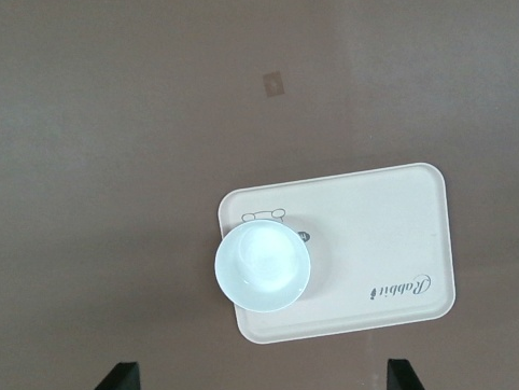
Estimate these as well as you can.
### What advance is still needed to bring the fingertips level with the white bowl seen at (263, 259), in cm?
~39.4 centimeters

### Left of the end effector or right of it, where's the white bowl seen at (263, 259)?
left

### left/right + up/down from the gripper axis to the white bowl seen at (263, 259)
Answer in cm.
left 2.9 centimeters, down 3.8 centimeters

